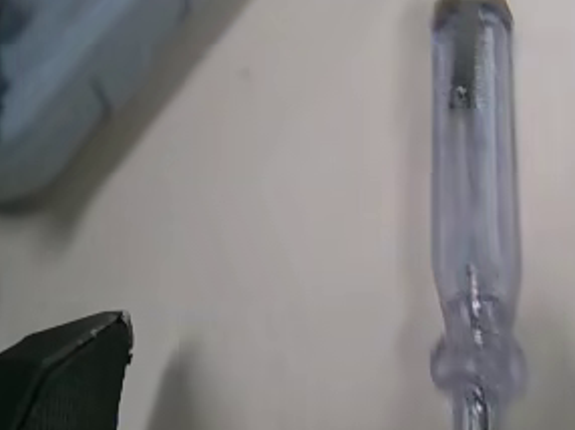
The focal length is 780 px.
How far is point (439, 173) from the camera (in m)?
0.119
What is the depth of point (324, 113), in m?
0.126
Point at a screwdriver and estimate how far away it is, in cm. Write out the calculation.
Position in the image: (477, 360)
Opposite edges: (433, 366), (523, 366)
Size in pixels = 523 - 433 = 90 px
Real size ~ 1.2 cm
Depth = focal length * real size / size in pixels = 780 * 1.2 / 90 = 10.4 cm
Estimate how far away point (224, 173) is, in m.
0.124
